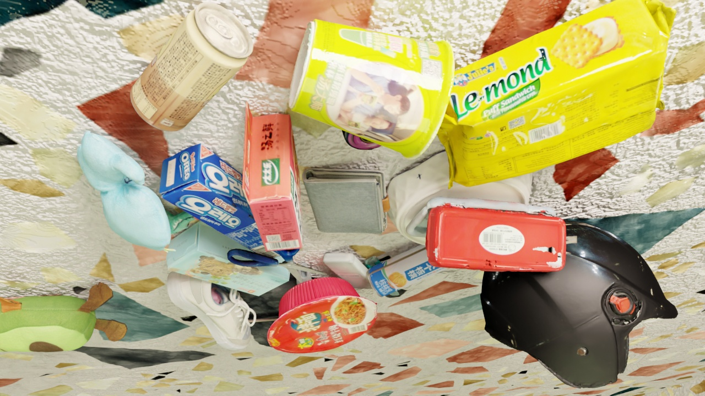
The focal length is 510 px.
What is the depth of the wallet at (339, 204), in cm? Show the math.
Opposite edges: (307, 197), (385, 197)
True size across the line of sight ≈ 10.4 cm
Apparent size = 385 - 307 = 78 px
Depth = focal length * true size / apparent size = 510 * 10.4 / 78 = 68.0 cm
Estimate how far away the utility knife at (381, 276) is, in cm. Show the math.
Opposite edges: (379, 261), (392, 295)
True size across the line of sight ≈ 6.6 cm
Apparent size = sqrt((392 - 379)^2 + (295 - 261)^2) = 36 px
Depth = focal length * true size / apparent size = 510 * 6.6 / 36 = 93.5 cm
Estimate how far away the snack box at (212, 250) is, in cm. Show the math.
Opposite edges: (170, 241), (290, 276)
True size across the line of sight ≈ 18.8 cm
Apparent size = sqrt((290 - 170)^2 + (276 - 241)^2) = 125 px
Depth = focal length * true size / apparent size = 510 * 18.8 / 125 = 76.7 cm
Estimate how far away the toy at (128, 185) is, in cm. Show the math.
Opposite edges: (94, 133), (151, 249)
True size across the line of sight ≈ 14.4 cm
Apparent size = sqrt((151 - 94)^2 + (249 - 133)^2) = 129 px
Depth = focal length * true size / apparent size = 510 * 14.4 / 129 = 56.9 cm
